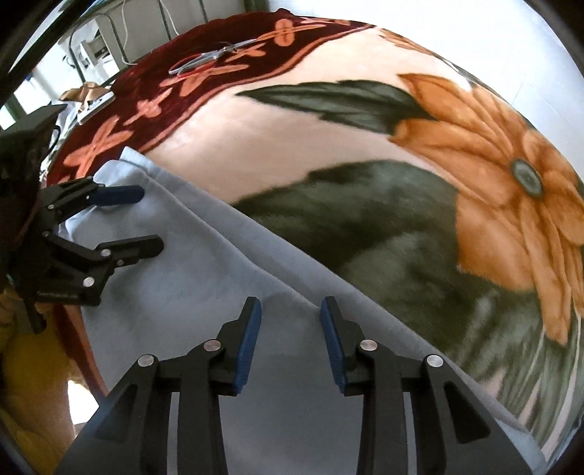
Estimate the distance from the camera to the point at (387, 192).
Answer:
165 millimetres
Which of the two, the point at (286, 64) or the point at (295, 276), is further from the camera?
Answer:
the point at (286, 64)
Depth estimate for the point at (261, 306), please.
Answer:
118 millimetres
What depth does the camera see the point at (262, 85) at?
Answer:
269 millimetres
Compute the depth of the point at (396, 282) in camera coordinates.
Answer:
134 millimetres
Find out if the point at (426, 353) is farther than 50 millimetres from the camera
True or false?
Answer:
true
